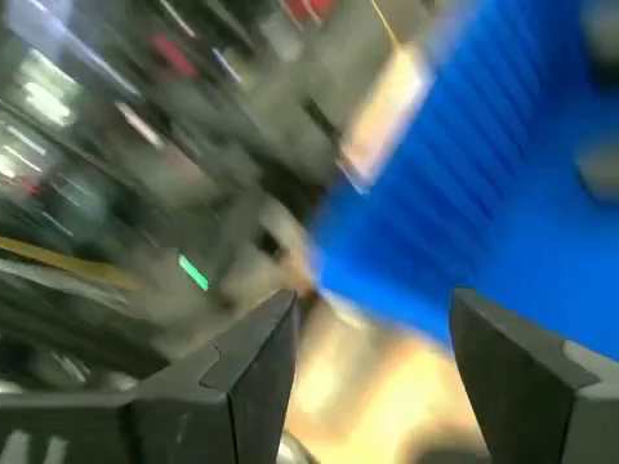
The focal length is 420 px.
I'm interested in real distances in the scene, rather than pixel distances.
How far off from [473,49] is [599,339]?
1.055ft

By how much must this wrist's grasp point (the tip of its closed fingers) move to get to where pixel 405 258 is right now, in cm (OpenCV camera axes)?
(8.0, 0.8, 31.4)

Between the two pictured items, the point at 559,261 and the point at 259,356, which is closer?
the point at 259,356

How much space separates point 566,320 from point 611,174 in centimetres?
15.7

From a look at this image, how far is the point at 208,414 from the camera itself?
5.2cm

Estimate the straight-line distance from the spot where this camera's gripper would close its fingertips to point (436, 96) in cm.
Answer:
37.3

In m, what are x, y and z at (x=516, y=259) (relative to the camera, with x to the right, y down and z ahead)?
(0.236, 0.032, 0.459)

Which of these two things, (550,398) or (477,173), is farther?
(477,173)

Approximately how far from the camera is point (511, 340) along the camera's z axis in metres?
0.072

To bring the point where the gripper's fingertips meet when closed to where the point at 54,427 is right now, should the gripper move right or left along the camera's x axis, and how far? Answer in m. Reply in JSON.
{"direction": "left", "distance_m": 0.040}

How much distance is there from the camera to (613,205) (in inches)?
16.05

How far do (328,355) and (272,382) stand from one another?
503mm

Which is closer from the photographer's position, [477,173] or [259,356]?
[259,356]

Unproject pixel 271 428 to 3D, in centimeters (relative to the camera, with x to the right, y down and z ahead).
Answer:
(-0.7, 3.8, 8.1)

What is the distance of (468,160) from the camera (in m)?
0.454

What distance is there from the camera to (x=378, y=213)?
40.4 centimetres

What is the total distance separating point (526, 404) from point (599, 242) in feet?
1.365

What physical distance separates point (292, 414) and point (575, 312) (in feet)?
1.288

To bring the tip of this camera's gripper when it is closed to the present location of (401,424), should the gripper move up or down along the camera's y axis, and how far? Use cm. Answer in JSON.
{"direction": "down", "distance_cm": 19.6}

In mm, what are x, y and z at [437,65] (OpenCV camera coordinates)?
(134, -175, 427)

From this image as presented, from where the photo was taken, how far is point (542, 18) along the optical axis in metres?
0.495

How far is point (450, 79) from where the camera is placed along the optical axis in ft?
1.420

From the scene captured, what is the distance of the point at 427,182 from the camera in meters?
0.428

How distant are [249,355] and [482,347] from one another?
47mm

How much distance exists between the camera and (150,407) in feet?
0.130
